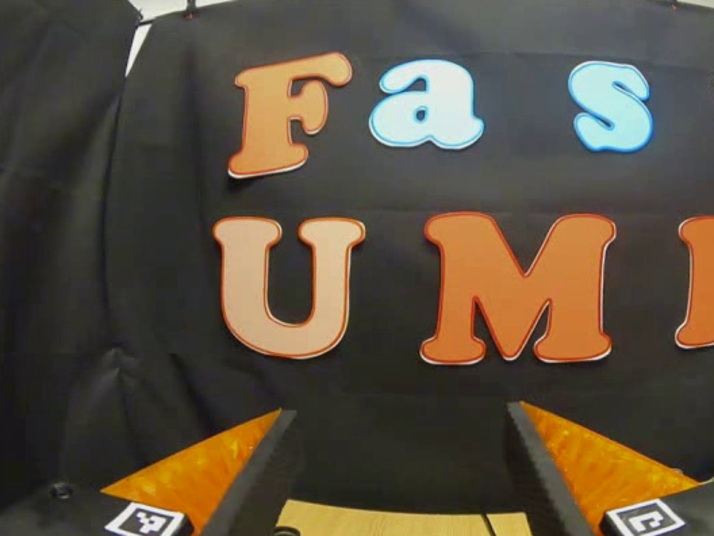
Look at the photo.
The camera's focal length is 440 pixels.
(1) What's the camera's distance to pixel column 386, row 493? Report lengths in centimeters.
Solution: 81.0 centimeters
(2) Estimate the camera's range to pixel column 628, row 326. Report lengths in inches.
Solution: 28.3 inches
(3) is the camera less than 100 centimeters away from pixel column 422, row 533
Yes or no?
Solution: Yes
